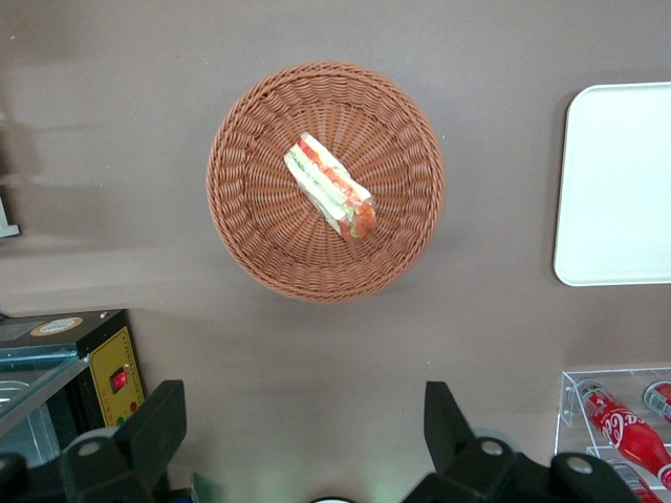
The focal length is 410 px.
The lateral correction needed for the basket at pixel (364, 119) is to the right.
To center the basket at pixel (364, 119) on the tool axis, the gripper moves 0.048 m right and 0.166 m up.
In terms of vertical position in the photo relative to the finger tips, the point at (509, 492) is further down.
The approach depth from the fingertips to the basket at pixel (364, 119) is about 0.390 m.
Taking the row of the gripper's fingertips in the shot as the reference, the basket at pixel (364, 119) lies above it.
